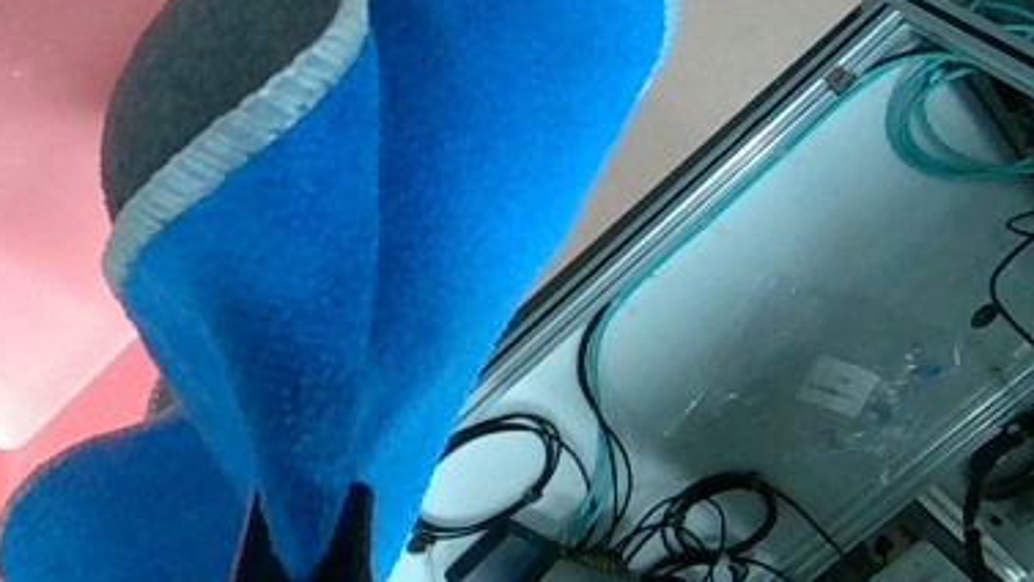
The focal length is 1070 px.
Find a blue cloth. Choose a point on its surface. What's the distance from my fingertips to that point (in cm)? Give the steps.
Where the fingertips would meet: at (315, 536), depth ≈ 16.4 cm
Blue cloth: at (333, 240), depth ≈ 13.8 cm
Ahead = object depth − fingertip depth = 13.8 − 16.4 = -2.6 cm
Right of the fingertips ≈ 0.4 cm
Down from the fingertips ≈ -4.8 cm
Distance = √(ahead² + right² + down²) = √((-2.6)² + 0.4² + (-4.8)²) = 5.5 cm
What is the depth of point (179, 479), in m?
0.178
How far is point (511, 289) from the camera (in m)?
0.160
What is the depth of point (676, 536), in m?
1.647
